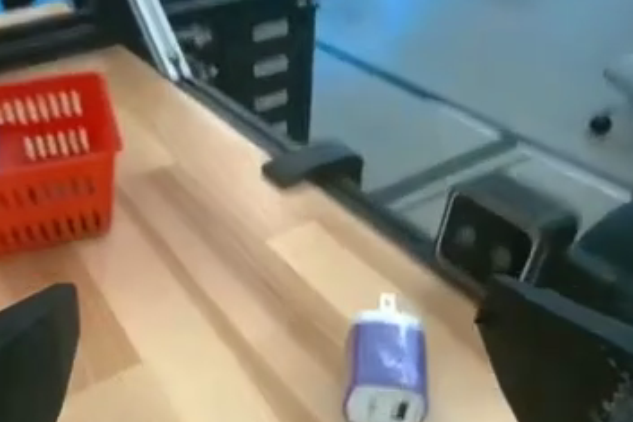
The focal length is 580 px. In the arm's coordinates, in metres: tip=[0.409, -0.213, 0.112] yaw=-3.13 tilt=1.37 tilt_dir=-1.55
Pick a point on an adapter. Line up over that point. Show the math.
Adapter: pixel (390, 374)
Going straight down, the gripper lands: below the image
Gap right in the image ≈ 0.040 m
Gap up in the image ≈ 0.059 m
Image right, in the arm's axes = (cos(yaw), sin(yaw)) = (cos(-3.13), sin(-3.13)) = (-1.000, -0.012)
Image up, in the arm's axes = (-sin(yaw), cos(yaw)) = (0.012, -1.000)
Move = gap right · image right + gap up · image up = 0.040 · (-1.000, -0.012) + 0.059 · (0.012, -1.000) = (-0.039, -0.059) m
Target = tip + move = (0.409, -0.213) + (-0.039, -0.059) = (0.370, -0.272) m
Length of the move = √((-0.039)² + (-0.059)²) = 0.071 m
Lined up before the move (within 0.02 m)? 0.071 ≥ 0.02, so no
